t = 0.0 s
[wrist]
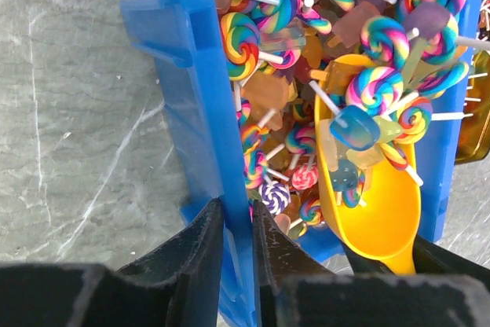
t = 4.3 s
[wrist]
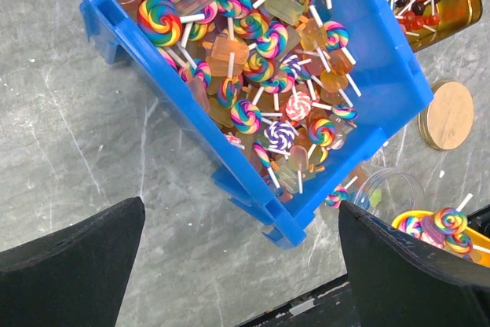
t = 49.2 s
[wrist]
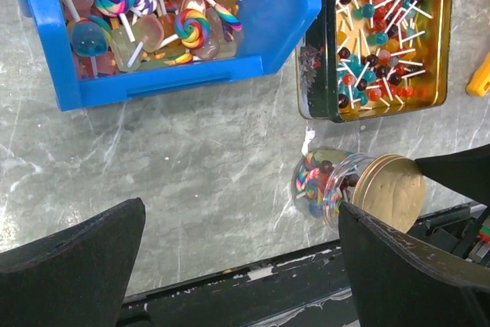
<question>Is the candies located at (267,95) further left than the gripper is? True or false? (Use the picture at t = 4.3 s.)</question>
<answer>False.</answer>
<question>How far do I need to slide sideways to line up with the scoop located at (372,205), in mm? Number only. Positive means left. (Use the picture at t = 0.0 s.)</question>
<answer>-82</answer>
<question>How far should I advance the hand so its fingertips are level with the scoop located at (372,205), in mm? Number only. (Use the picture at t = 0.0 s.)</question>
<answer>38</answer>
